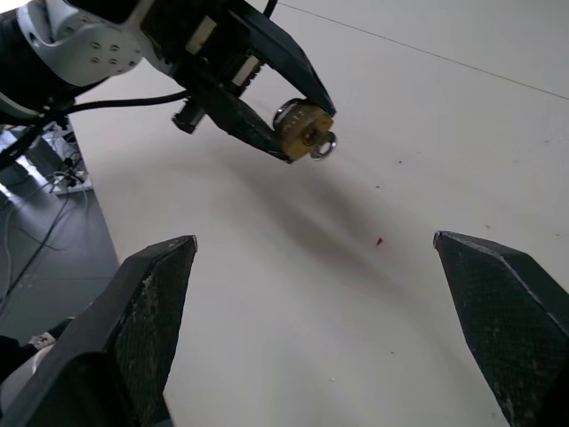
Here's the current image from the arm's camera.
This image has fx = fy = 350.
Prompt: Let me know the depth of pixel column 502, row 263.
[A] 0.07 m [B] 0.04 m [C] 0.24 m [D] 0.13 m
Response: A

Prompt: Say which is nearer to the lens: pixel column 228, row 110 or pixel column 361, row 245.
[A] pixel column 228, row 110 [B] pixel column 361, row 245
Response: A

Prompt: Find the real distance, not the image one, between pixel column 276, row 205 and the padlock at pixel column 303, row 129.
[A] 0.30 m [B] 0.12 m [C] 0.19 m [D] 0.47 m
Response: B

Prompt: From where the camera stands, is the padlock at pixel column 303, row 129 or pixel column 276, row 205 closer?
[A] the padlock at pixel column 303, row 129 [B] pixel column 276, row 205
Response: A

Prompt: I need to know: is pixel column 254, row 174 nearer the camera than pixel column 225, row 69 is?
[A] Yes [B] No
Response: B

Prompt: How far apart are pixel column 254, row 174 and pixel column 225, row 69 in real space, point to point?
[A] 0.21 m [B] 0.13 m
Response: B

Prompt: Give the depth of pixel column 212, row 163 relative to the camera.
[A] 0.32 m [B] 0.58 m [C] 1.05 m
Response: A

